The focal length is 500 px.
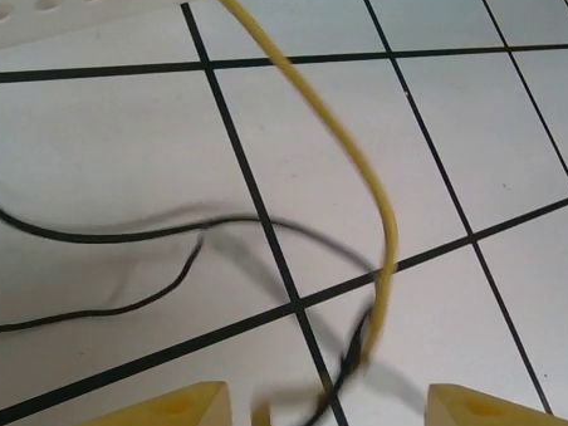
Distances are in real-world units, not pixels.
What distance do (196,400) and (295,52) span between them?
174 mm

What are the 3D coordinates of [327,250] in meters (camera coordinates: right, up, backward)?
(0.017, -0.015, -0.193)

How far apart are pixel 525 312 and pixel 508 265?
0.077 ft

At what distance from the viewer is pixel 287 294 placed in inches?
7.06

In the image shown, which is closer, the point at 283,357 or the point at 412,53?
the point at 283,357

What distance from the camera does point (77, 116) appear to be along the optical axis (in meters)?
0.170

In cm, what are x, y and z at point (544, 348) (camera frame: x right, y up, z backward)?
(12.3, -6.4, -22.4)

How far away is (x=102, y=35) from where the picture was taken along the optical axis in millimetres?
184

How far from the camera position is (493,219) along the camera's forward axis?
0.785ft

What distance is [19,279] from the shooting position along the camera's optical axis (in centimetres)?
14.6

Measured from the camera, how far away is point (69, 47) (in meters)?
0.178

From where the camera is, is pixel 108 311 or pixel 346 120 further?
pixel 346 120

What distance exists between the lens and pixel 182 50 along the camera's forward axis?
0.197 metres

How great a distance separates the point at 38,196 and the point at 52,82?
0.135 ft

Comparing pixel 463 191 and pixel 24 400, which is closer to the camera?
pixel 24 400

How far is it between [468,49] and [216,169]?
0.584ft

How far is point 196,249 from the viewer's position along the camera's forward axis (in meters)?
0.171
